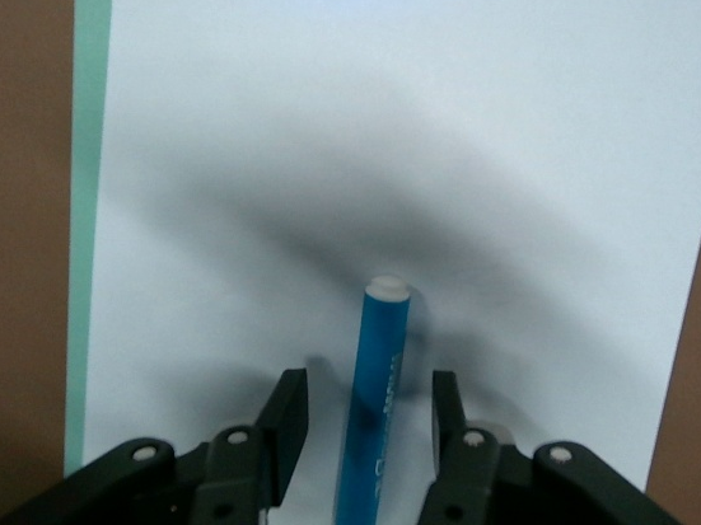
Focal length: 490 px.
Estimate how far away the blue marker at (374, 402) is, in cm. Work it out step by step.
Actual size ≈ 1.4 cm
Opposite edges: (352, 400), (392, 405)
Apparent size = sqrt((392 - 352)^2 + (405 - 400)^2) = 40 px
Depth = focal length * actual size / apparent size = 490 * 1.4 / 40 = 17.1 cm
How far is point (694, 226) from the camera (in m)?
0.173
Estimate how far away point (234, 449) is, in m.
0.112
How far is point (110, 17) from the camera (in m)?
0.163
